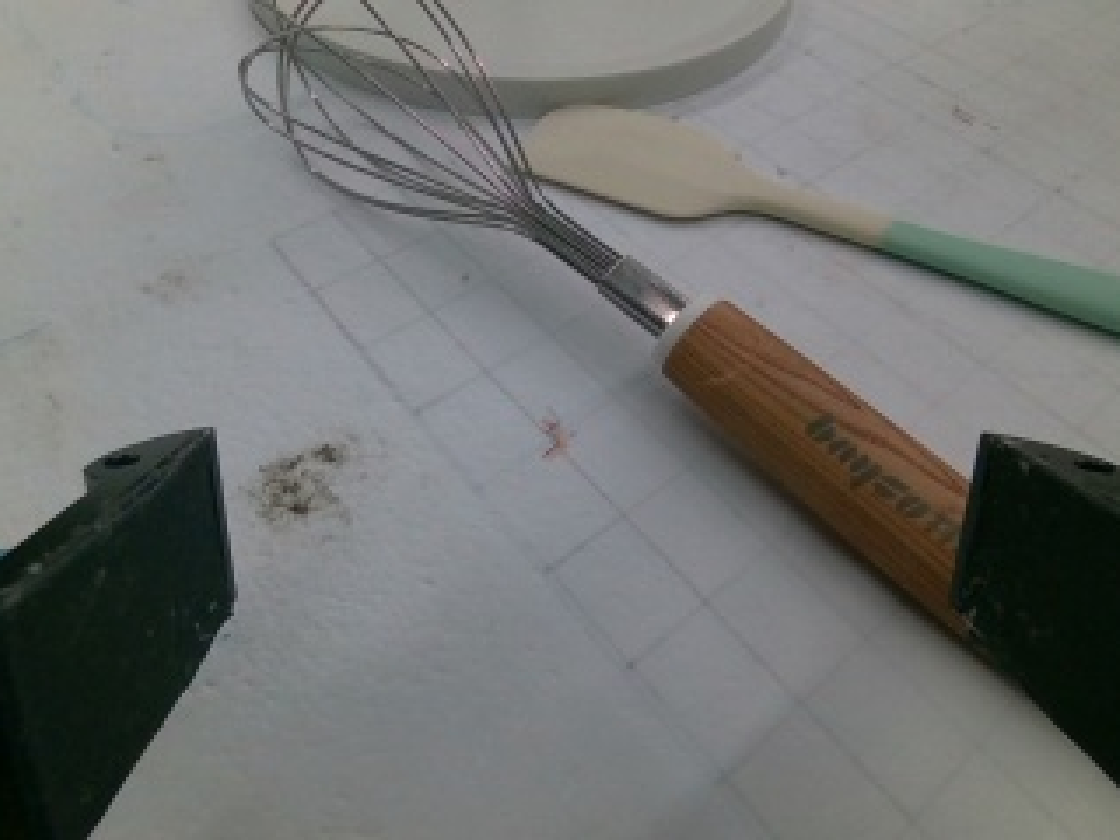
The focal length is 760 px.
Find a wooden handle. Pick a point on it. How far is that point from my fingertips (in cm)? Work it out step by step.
Where the fingertips would meet: at (585, 461), depth ≈ 11.2 cm
Wooden handle: at (883, 491), depth ≈ 14.0 cm
Ahead = object depth − fingertip depth = 14.0 − 11.2 = 2.8 cm
Right of the fingertips ≈ 5.8 cm
Down from the fingertips ≈ 0.7 cm
Distance = √(ahead² + right² + down²) = √(2.8² + 5.8² + 0.7²) = 6.5 cm
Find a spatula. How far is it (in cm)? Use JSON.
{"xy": [631, 155], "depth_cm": 22.4}
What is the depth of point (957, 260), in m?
0.197
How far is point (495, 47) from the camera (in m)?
0.240
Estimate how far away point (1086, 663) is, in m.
0.073
